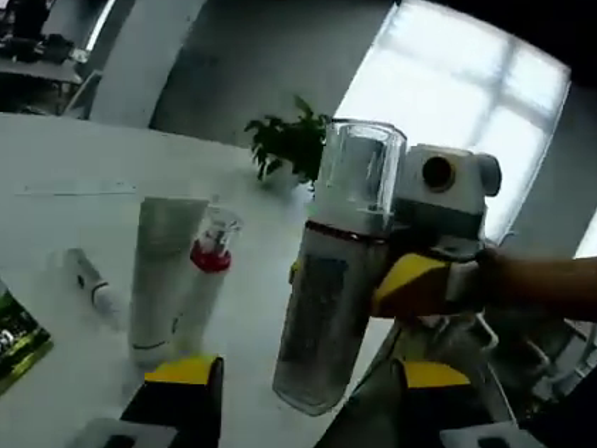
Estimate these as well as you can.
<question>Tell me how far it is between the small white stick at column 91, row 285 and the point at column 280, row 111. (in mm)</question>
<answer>About 2807 mm.</answer>
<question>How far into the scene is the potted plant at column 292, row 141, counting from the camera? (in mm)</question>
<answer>About 1031 mm.</answer>
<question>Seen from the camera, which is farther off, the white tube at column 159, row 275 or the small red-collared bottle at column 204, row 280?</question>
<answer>The small red-collared bottle.</answer>
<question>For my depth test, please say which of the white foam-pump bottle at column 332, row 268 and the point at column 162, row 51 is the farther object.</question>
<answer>The point at column 162, row 51.</answer>
